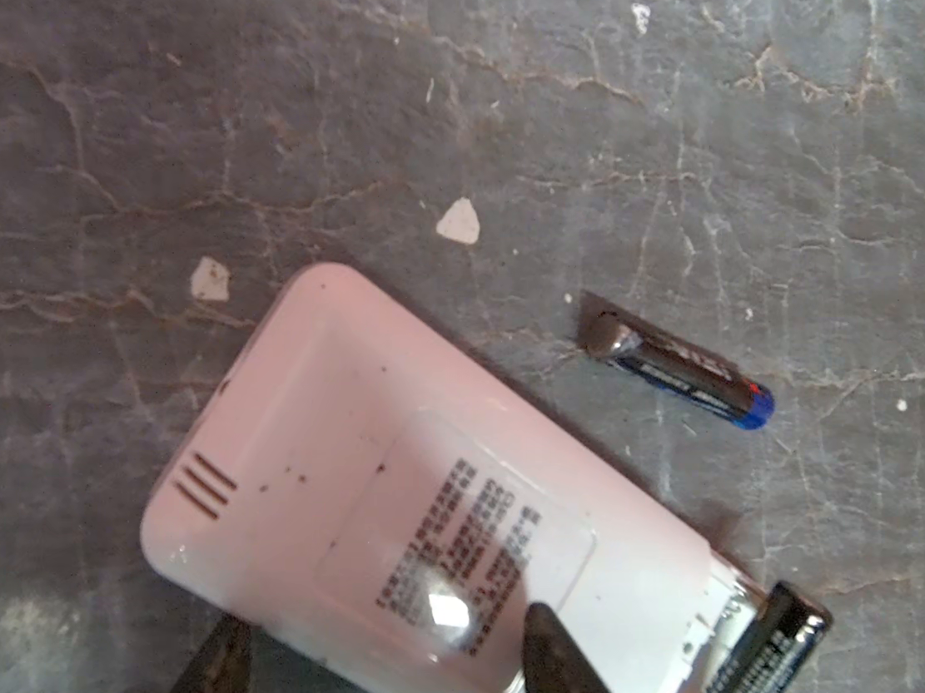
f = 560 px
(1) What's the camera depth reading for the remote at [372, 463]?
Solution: 9.0 centimeters
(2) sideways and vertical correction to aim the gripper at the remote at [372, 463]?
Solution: 0.1 centimeters to the left; 2.8 centimeters up
